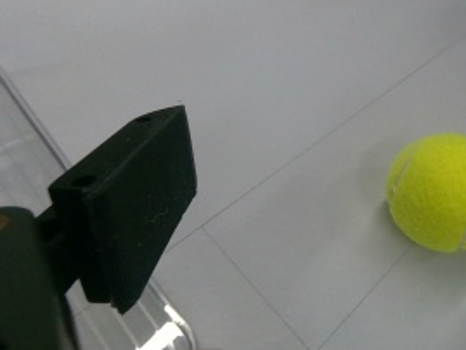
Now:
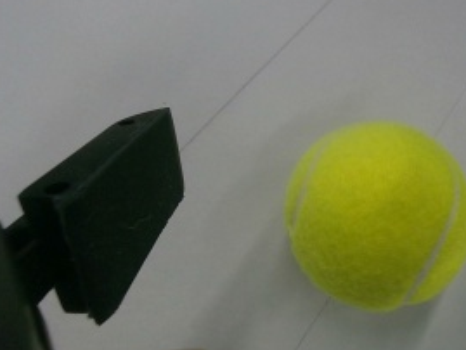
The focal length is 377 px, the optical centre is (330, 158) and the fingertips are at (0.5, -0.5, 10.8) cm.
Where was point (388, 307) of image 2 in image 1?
[450, 249]
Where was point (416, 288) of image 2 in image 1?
out of view
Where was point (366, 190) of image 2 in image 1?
[440, 170]
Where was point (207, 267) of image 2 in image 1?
[316, 227]
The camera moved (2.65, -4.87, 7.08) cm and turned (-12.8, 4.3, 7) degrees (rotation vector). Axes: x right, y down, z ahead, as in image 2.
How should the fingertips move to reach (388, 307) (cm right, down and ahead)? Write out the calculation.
Same point in image 1: (450, 249)
Lens distortion: small
Without the rotation = (450, 249) rotated by (12.8, -4.3, -7) degrees = (422, 149)
Parallax in y = 149 - 307 = -158 px
Pixels from centre = 149 - 158 = -9 px
Depth = (focal length * move down - pixels from centre * move ahead) / parallax = (377 * (-4.87) - (-9) * 7.08) / (-158) = (-1835.99 - (-63.72)) / (-158) = -1772.27 / (-158) = 11.2 cm
Right of the camera = (x - centre x) * depth / focal length = (388 - 330) * 11.2 / 377 = 1.7 cm
Down from the camera = (y - centre y) * depth / focal length = (307 - 158) * 11.2 / 377 = 4.4 cm
Offset = (right, down, depth) - fingertips = (1.7, 4.4, 11.2) - (0.5, -0.5, 10.8) = (1.2, 4.9, 0.4) cm
Would closing now pinch that exact spot? no
